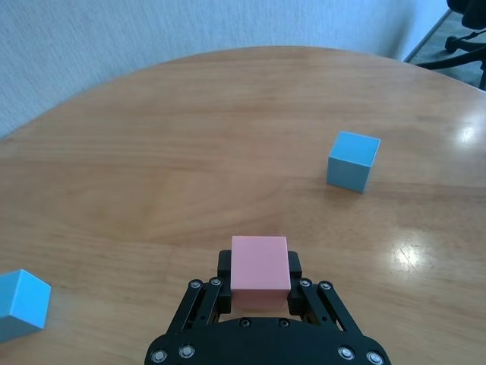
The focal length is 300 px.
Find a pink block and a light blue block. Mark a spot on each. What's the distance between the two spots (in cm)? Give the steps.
Pink block: pixel (260, 275), depth ~ 14.6 cm
Light blue block: pixel (353, 152), depth ~ 21.6 cm
Difference in the image plane ~ 9.9 cm
Depth difference = 21.6 - 14.6 = 7.0 cm
Total distance = sqrt(difference in the image plane**2 + depth difference**2) = sqrt(9.9**2 + 7.0**2) = 12.1 cm
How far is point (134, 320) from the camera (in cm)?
19.0
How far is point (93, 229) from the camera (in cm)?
24.3
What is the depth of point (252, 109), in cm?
31.6
